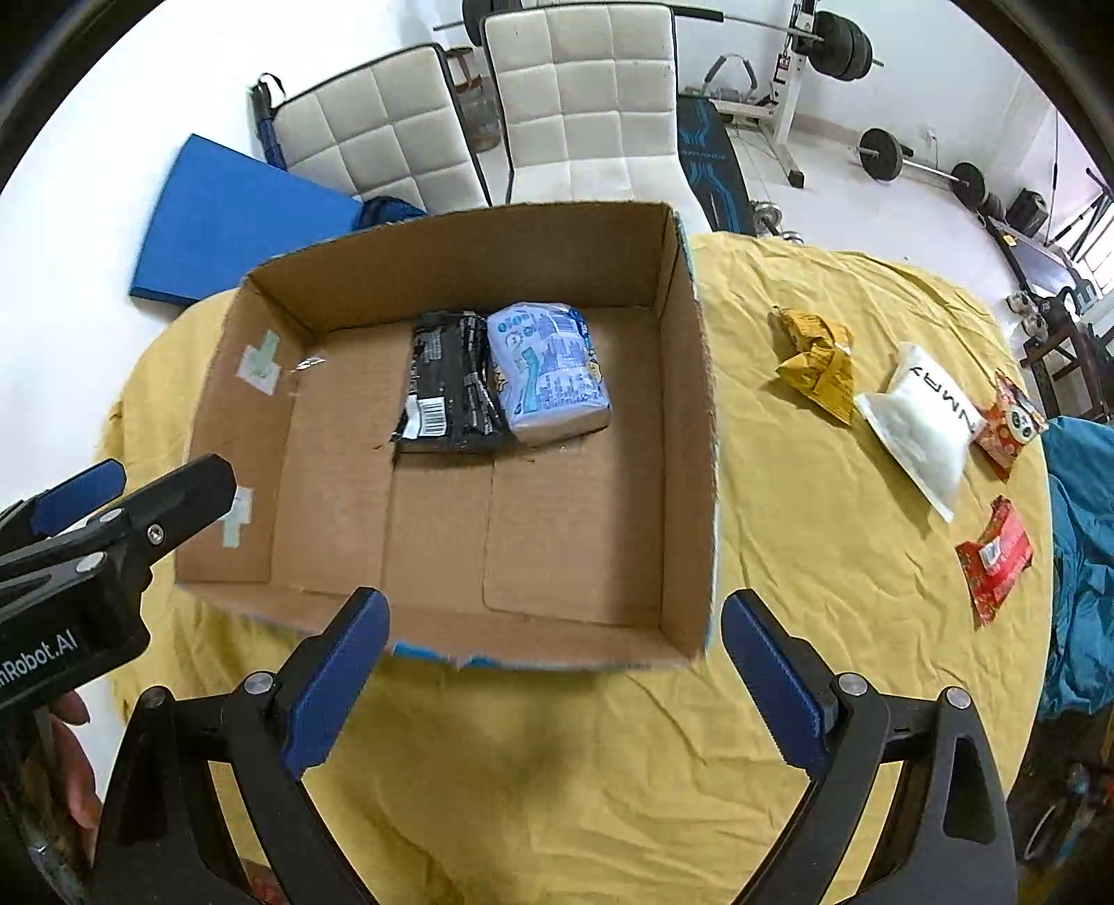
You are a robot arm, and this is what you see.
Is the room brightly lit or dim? It is brightly lit, with the wall on the left looking almost washed out.
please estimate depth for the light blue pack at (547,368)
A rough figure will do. Close to 27cm.
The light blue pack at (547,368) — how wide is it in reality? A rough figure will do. Probably around 7cm.
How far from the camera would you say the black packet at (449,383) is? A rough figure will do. The depth is 30cm.
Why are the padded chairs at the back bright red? The padded chairs at the back aren't red; they are white or cream with dark edges.
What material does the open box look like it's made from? It looks like brown corrugated cardboard.
